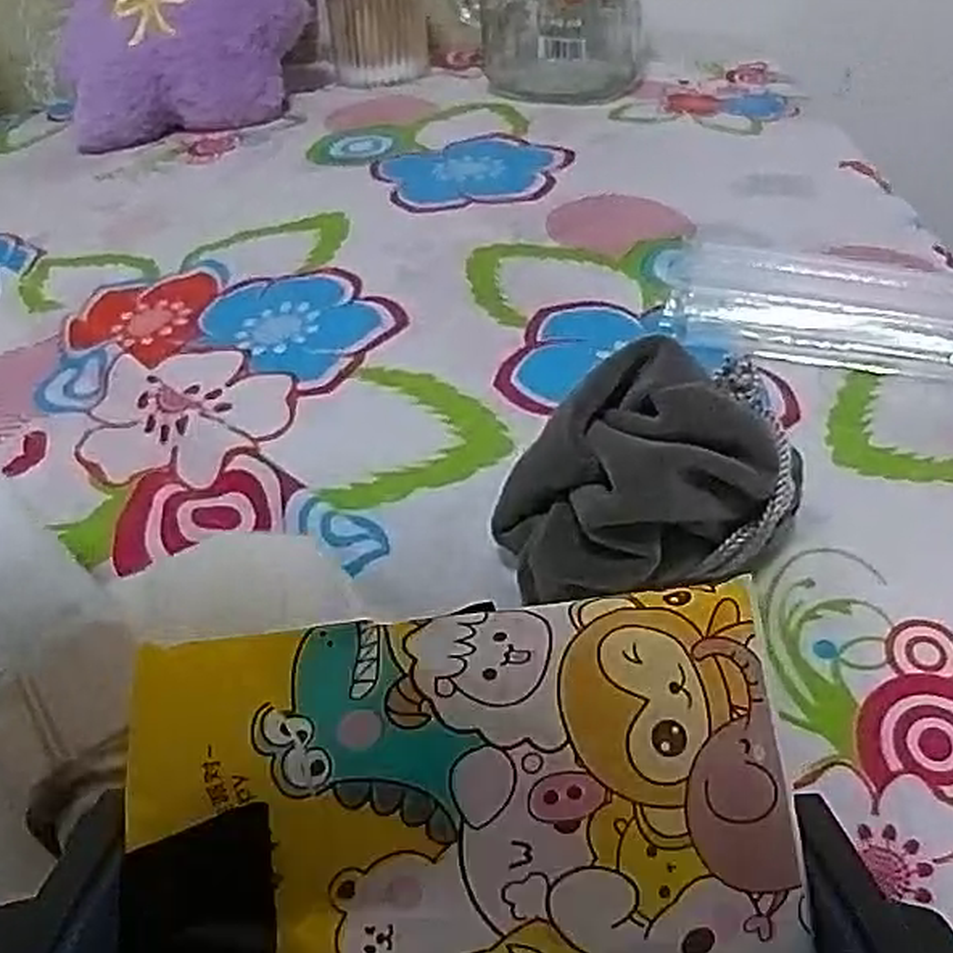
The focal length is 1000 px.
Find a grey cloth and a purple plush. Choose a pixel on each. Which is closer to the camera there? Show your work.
Grey cloth: pixel (662, 470), depth ≈ 16.6 cm
Purple plush: pixel (189, 20), depth ≈ 44.0 cm
Depths: 16.6 < 44.0
Closer: grey cloth
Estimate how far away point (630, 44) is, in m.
0.449
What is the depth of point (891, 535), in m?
0.209
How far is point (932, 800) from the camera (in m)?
0.157
